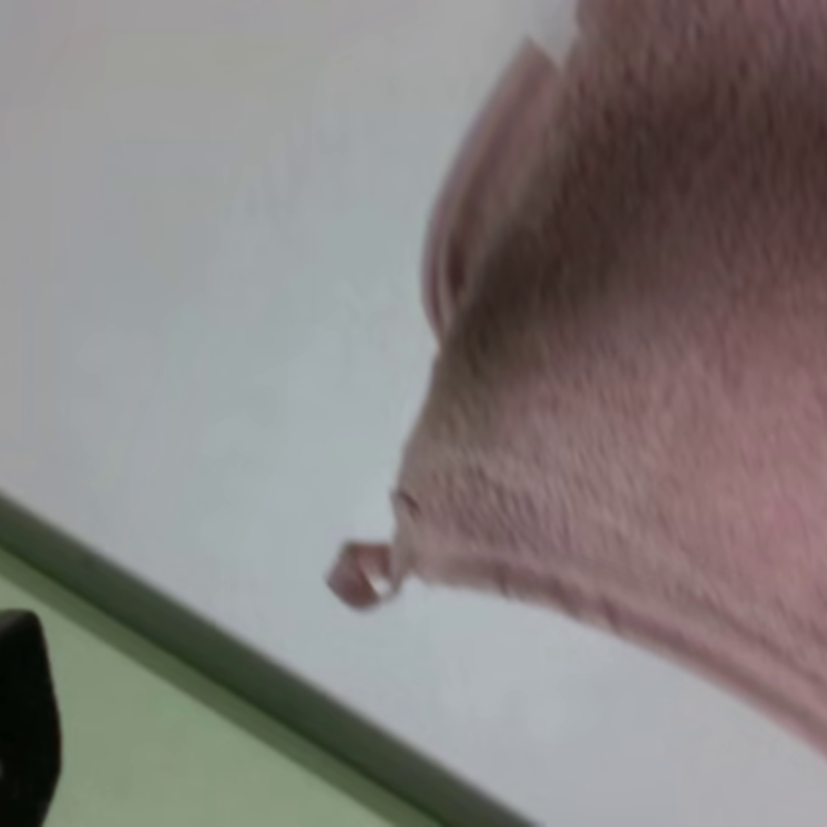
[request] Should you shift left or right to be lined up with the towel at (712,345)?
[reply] Pretty sure it's right.
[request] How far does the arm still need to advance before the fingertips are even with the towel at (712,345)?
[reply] 7cm from the fingertips.
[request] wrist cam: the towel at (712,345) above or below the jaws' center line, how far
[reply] Offset is 2cm up.
